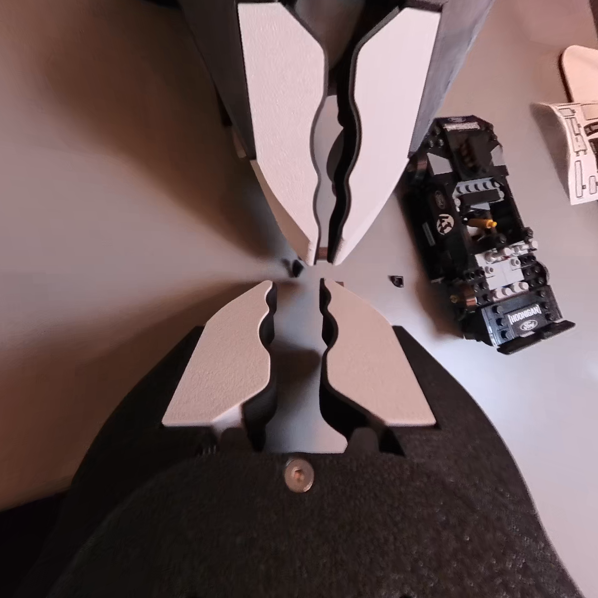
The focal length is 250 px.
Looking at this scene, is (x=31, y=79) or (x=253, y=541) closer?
(x=253, y=541)

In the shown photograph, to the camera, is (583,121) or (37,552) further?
(583,121)

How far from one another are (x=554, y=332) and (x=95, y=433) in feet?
0.864

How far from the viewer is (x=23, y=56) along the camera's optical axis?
136mm

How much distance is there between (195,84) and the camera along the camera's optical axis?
0.519 feet

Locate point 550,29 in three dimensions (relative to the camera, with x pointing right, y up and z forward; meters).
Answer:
(0.263, 0.283, 0.263)

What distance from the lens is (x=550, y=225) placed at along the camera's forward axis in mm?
219

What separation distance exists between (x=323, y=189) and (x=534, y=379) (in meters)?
0.210

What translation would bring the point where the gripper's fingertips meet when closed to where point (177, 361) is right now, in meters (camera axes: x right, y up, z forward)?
(-0.039, -0.028, -0.065)

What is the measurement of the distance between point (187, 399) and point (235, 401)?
1.3 cm

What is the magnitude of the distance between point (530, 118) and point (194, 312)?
33.8cm

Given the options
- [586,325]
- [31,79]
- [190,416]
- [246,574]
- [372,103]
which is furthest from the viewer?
[586,325]

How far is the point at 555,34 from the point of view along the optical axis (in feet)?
0.865

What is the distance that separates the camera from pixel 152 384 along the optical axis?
7.2 centimetres

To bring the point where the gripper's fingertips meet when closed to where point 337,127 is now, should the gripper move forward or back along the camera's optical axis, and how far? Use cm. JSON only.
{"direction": "forward", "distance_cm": 3.5}

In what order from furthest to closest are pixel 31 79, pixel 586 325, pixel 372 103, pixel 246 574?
pixel 586 325 → pixel 31 79 → pixel 372 103 → pixel 246 574

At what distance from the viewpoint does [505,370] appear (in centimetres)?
18.4

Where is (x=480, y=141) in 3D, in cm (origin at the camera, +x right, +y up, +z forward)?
(11.7, 10.2, 16.2)

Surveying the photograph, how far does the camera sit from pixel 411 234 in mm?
182

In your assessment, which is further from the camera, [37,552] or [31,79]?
[31,79]

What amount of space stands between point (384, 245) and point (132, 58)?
0.194 m

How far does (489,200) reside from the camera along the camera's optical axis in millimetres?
168

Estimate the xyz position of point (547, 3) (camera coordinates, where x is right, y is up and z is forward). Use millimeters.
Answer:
(266, 316, 268)

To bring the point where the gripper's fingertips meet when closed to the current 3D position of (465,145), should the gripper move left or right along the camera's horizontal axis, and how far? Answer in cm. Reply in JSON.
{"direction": "right", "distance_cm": 10.9}

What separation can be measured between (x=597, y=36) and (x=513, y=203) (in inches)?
12.53

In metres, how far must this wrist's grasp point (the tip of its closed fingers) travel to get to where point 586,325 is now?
0.253

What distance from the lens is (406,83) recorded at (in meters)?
0.089
